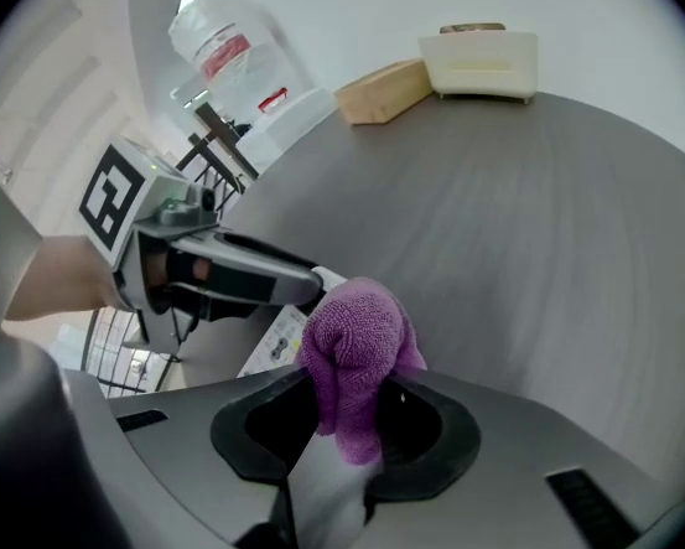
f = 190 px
Q: Would you say the spot at pixel column 242, row 140 or the purple cloth @ column 357, row 337 is farther from the camera?
A: The spot at pixel column 242, row 140.
Q: What's the z-distance of the spot at pixel column 380, row 306 from the camera? Use centimeters.
A: 8.9 cm.
Q: The spot at pixel column 198, row 174 or the spot at pixel column 501, row 267, farther from camera?
A: The spot at pixel column 198, row 174.
Q: Distance of the spot at pixel column 501, row 267 relative to the purple cloth @ column 357, row 337? Use centimeters.
A: 11.8 cm.
Q: how far the spot at pixel column 368, row 118 from the spot at pixel column 198, row 174
Use centimeters.
A: 300.5 cm.
Q: Tell me the distance from the camera to the spot at pixel column 368, row 118. Use centimeters.
A: 30.2 cm.
Q: Looking at this photo, what's the depth of the spot at pixel column 392, row 191? Use centimeters.
A: 19.5 cm.
